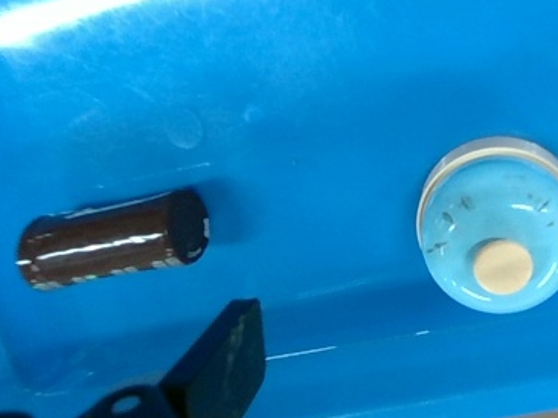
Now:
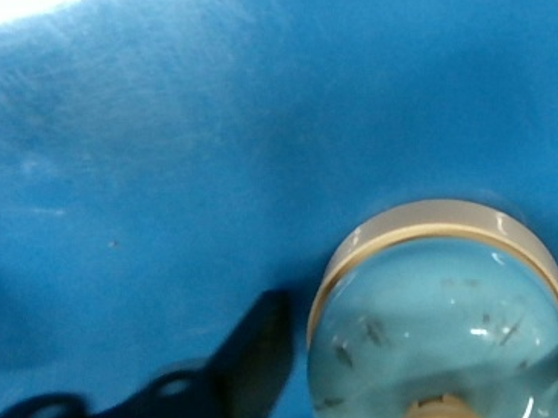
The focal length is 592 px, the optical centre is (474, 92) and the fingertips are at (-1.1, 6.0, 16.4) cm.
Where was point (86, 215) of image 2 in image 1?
[281, 144]
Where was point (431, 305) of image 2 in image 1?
[498, 188]
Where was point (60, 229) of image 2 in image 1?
[264, 153]
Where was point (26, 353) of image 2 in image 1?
[239, 230]
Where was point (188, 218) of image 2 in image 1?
[341, 146]
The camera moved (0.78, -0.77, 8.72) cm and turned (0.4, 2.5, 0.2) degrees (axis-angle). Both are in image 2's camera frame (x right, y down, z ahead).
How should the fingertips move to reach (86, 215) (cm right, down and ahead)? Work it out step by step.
In image 1: (281, 144)
Lens distortion: small
Without the rotation = (281, 144) rotated by (-0.4, -2.5, -0.2) degrees = (252, 150)
Parallax in x = 252 - 86 = 166 px
Pixels from centre = 252 - 474 = -222 px
Depth = (focal length · move right - pixels from centre · move ahead) / parallax = (592 · 0.78 - (-222) · 8.72) / 166 = (461.76 - (-1935.84)) / 166 = 2397.6 / 166 = 14.4 cm
Right of the camera = (x - centre x) · depth / focal length = (86 - 474) · 14.4 / 592 = -9.4 cm
Down from the camera = (y - centre y) · depth / focal length = (215 - 92) · 14.4 / 592 = 3.0 cm
From the fingertips = (right, down, depth) - fingertips = (-9.4, 3.0, 14.4) - (-1.1, 6.0, 16.4) = (-8.3, -3.0, -2.0) cm
Is that point where the fingertips would close? no
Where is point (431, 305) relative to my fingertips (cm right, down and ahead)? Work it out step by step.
In image 1: (498, 188)
Lens distortion: small
Without the rotation = (498, 188) rotated by (-0.4, -2.5, -0.2) degrees = (473, 192)
Parallax in y = 192 - 305 = -113 px
Pixels from centre = 192 - 92 = 100 px
Depth = (focal length · move down - pixels from centre · move ahead) / parallax = (592 · (-0.77) - 100 · 8.72) / (-113) = (-455.84 - 872) / (-113) = -1327.84 / (-113) = 11.8 cm
Right of the camera = (x - centre x) · depth / focal length = (431 - 474) · 11.8 / 592 = -0.9 cm
Down from the camera = (y - centre y) · depth / focal length = (305 - 92) · 11.8 / 592 = 4.2 cm
From the fingertips = (right, down, depth) - fingertips = (-0.9, 4.2, 11.8) - (-1.1, 6.0, 16.4) = (0.2, -1.8, -4.6) cm
Is that point where the fingertips would close? no
